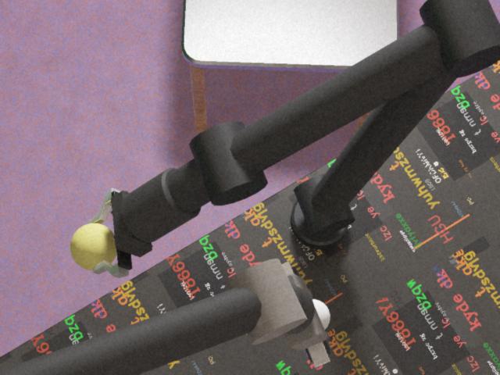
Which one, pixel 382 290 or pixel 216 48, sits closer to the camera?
pixel 382 290

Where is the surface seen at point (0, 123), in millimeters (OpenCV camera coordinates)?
(-597, -152, 2694)

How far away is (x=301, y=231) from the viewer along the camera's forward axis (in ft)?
5.398

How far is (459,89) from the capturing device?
1749mm

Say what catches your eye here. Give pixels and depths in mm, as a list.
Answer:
- ball [93,245]: 1322 mm

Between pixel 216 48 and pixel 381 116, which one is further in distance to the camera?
pixel 216 48

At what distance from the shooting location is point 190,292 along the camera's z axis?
1653 millimetres

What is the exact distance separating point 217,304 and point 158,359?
0.254ft

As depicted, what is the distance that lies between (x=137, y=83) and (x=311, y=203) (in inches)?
49.09

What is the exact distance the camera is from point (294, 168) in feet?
8.778

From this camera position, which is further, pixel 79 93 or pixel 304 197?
pixel 79 93

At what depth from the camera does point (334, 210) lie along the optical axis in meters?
1.537

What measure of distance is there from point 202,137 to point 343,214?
0.401 meters

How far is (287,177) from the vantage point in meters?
2.669

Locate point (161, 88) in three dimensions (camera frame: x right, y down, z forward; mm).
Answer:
(-215, -239, 2726)

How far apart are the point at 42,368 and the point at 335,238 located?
796mm

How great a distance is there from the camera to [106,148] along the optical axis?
268.1cm

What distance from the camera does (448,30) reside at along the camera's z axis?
108.0 centimetres
